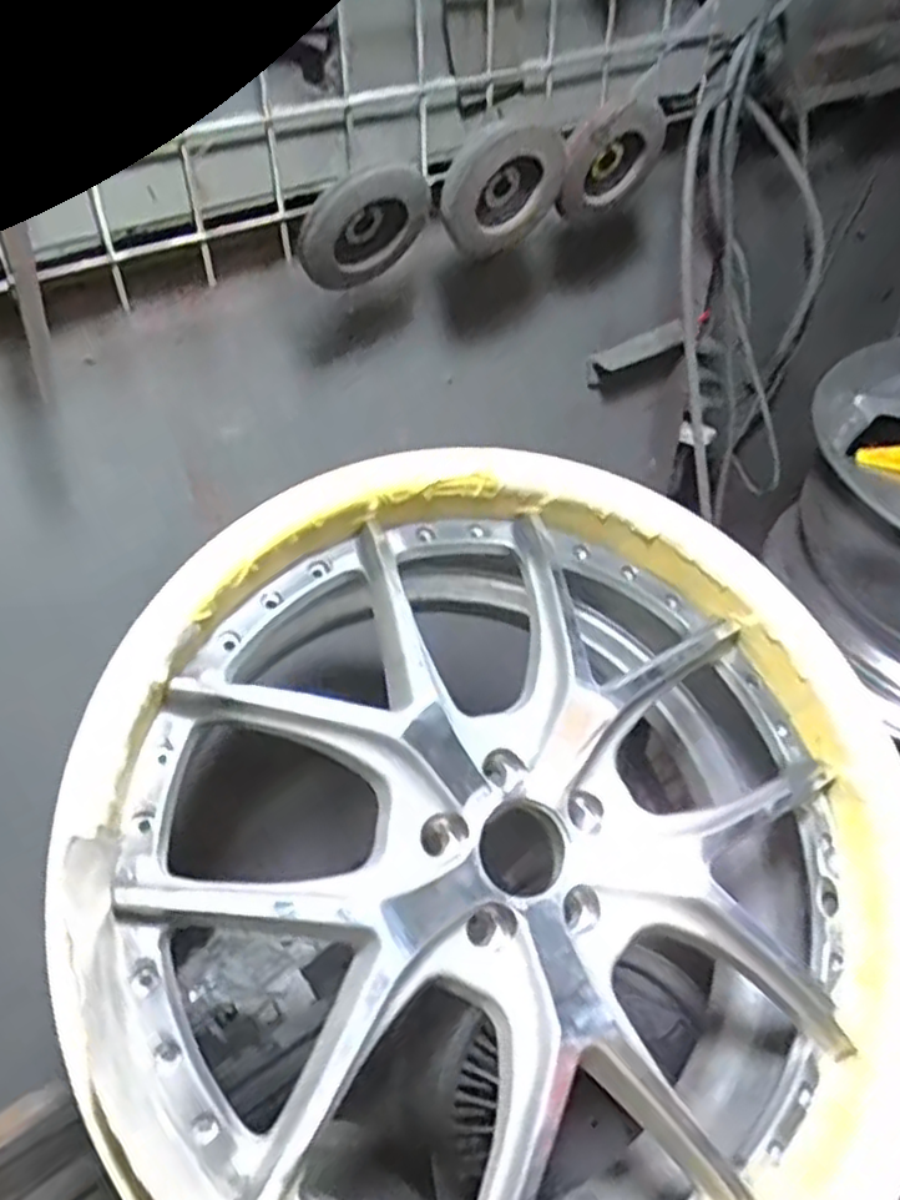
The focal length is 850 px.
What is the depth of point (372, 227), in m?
0.553
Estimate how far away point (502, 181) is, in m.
0.596
